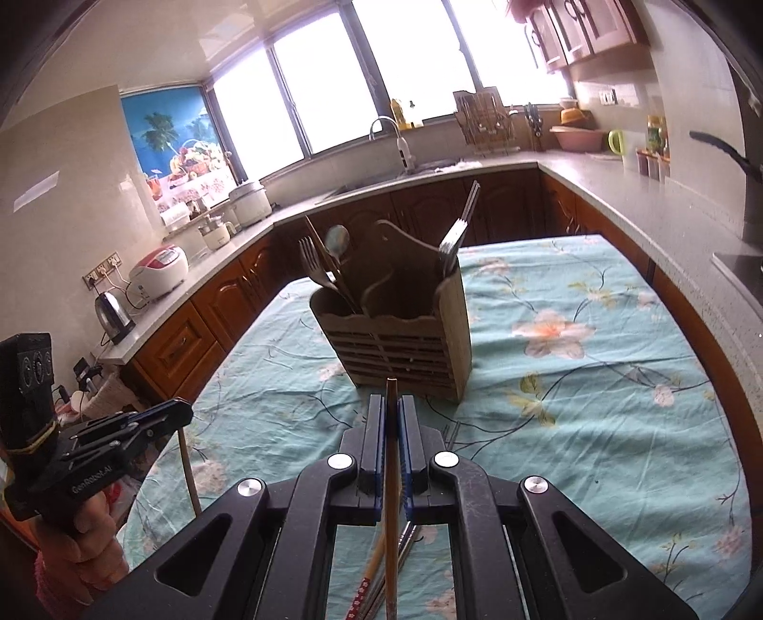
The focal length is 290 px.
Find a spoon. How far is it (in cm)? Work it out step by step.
Position in the image: (337, 237)
Edges: (329, 253), (344, 226)
Apparent span = sqrt((344 - 329)**2 + (253 - 226)**2) = 31 px
True span ~ 3.5 cm
Depth = focal length * true span / apparent span = 290 * 3.5 / 31 = 32.7 cm
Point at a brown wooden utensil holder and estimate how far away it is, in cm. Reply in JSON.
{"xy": [427, 352], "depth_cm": 27.1}
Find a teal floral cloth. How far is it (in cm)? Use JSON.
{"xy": [589, 392], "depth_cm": 24.3}
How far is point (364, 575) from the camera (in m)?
0.174
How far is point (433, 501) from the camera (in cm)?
6.6
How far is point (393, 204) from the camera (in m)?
1.274
